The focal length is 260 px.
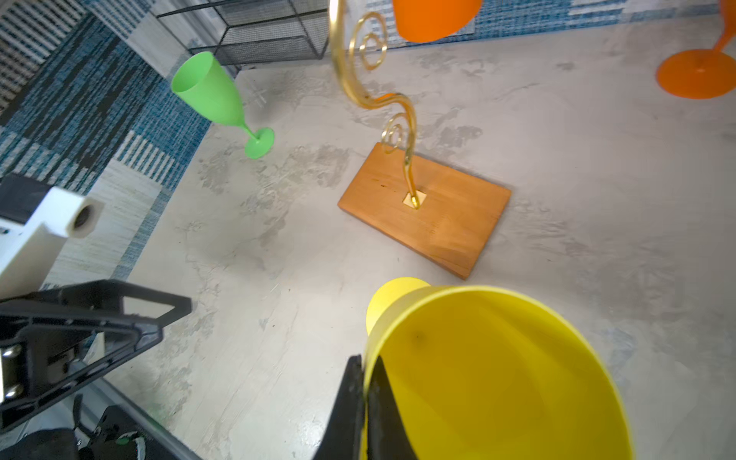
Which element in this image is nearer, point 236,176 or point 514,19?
point 514,19

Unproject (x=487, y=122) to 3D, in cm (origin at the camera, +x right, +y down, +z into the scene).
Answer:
(18.8, -15.0, 39.5)

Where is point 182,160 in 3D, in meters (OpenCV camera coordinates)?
(-0.474, -0.165, 0.676)

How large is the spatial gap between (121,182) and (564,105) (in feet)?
2.774

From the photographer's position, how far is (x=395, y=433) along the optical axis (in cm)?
6.2

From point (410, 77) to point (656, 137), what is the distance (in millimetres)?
353

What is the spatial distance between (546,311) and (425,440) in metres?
0.079

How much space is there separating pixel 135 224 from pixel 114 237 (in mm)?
46

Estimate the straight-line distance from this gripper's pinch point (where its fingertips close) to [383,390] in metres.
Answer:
0.021

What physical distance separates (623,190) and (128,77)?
2.908ft

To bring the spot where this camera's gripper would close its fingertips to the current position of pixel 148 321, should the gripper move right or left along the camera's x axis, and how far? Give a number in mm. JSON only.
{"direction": "left", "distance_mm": 150}

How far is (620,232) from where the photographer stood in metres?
0.289

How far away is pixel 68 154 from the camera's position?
0.494m

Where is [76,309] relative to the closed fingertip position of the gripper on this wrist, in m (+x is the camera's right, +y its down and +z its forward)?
(-0.179, -0.002, 0.068)

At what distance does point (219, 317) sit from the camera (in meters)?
0.427

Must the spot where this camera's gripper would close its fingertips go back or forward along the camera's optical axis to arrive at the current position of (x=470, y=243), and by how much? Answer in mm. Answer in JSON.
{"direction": "forward", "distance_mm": 223}

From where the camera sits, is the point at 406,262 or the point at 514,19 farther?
the point at 514,19

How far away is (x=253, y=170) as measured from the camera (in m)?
0.533

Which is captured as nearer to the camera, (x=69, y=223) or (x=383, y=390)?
(x=383, y=390)

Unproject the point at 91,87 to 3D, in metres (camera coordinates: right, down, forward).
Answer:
(-0.535, -0.257, 0.507)

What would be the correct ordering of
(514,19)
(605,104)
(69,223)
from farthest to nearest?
(514,19) > (605,104) > (69,223)

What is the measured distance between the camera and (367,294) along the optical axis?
358mm

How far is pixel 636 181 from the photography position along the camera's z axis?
30.2 centimetres

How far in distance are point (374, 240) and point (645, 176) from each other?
13.05 inches

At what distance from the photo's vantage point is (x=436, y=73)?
0.466 meters

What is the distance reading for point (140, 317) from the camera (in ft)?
0.586

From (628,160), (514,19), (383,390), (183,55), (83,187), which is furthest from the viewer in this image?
(183,55)
